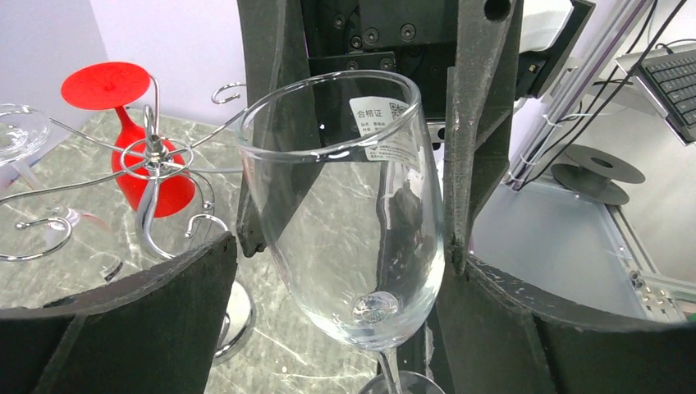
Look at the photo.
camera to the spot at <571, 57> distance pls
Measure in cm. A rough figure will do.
It's 69cm away.
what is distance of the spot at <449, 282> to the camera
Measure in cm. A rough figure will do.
12cm or so.
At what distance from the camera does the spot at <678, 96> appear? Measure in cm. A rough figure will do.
54cm from the camera.
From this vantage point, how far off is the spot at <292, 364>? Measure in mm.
I'd estimate 511mm.
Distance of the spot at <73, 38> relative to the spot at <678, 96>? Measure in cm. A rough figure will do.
Best guess: 110cm.
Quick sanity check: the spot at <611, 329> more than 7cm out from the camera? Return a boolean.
false
